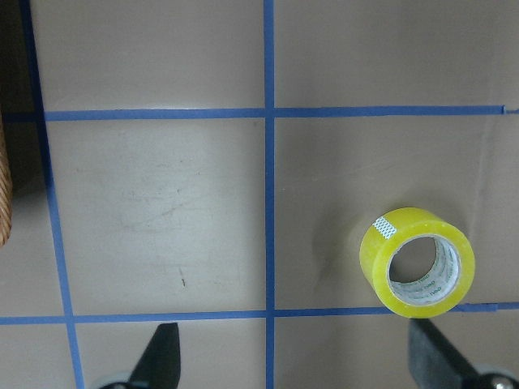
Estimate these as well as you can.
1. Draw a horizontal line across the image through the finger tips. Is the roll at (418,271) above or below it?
above
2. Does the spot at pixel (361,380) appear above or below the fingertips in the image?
below
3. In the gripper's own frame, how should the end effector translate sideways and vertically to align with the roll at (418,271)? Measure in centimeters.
17.5 to the right / 6.4 down
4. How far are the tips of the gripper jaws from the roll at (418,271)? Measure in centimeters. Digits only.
33.9
